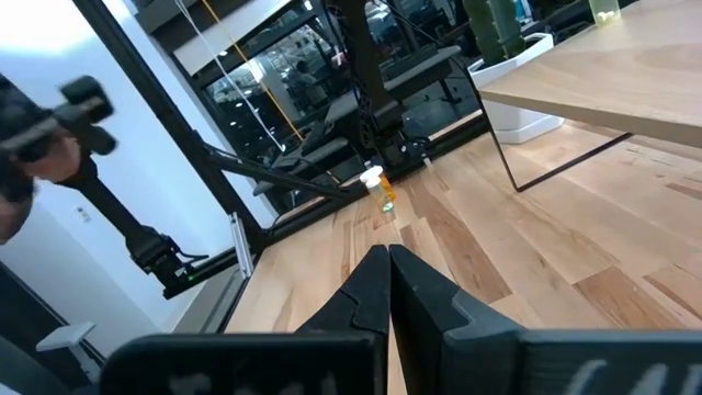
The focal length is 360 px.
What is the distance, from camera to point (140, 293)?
7.362 feet

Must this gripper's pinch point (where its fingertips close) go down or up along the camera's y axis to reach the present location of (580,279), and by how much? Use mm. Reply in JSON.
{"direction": "down", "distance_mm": 51}

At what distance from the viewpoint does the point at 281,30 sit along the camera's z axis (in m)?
3.57

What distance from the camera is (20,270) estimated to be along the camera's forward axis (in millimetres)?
1803

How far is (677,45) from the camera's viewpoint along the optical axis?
0.793 feet

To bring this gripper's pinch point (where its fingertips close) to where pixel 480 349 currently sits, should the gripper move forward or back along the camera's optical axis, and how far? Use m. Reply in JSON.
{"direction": "back", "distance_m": 0.065}

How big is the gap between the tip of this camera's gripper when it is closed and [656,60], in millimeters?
253

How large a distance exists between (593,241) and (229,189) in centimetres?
66.8

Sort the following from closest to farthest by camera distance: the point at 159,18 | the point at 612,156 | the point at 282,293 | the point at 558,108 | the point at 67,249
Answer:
the point at 558,108, the point at 612,156, the point at 282,293, the point at 67,249, the point at 159,18

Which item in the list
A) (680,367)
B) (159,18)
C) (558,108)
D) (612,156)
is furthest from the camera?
(159,18)

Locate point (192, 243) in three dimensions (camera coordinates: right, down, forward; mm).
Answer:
(-1404, 381, 2988)

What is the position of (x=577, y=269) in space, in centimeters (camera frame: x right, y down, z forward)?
(19.3, 6.3, 31.3)

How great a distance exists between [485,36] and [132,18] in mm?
3872

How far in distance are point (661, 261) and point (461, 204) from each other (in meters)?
0.26

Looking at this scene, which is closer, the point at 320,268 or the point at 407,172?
the point at 320,268

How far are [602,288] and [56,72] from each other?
3173 mm

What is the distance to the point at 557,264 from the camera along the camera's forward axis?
329mm

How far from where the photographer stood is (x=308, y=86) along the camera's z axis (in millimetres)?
3740

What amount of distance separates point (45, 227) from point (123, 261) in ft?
1.46

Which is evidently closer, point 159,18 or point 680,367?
point 680,367

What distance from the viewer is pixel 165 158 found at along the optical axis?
2.93 metres

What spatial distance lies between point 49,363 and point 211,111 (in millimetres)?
2757

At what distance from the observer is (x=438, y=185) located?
0.62 metres

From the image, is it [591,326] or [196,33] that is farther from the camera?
[196,33]

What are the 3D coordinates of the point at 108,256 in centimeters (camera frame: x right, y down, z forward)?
(-153.9, 35.7, 216.0)

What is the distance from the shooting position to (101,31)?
0.63m

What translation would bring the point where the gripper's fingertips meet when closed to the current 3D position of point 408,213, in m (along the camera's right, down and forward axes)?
(0.071, 0.007, 0.478)
